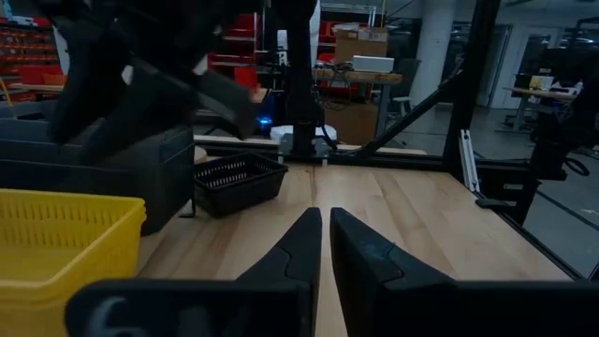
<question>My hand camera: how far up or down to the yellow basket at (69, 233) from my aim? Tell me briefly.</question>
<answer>Around 128 millimeters down, I think.</answer>
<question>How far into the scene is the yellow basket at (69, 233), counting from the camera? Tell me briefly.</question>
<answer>342 millimeters or so.</answer>
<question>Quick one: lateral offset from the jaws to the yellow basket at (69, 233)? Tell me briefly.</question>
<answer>276 millimeters left, roughly.</answer>
